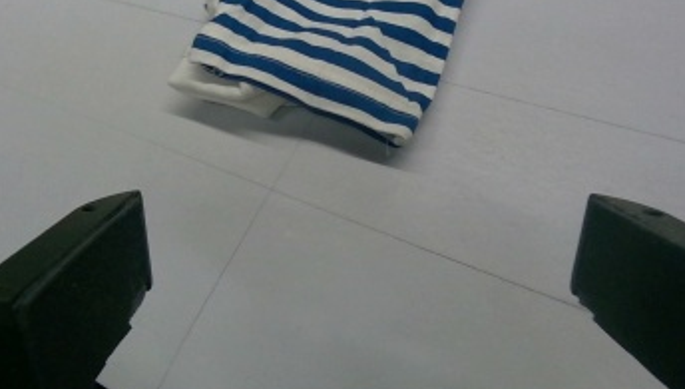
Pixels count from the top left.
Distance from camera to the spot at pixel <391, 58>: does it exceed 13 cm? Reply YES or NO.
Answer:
YES
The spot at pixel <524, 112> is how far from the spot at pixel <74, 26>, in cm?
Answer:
29.7 cm
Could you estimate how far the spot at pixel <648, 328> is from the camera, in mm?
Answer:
80 mm
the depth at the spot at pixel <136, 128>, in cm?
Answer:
23.9 cm
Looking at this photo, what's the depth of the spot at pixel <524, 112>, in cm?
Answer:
21.9 cm
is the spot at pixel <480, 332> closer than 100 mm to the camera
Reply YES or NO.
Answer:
NO
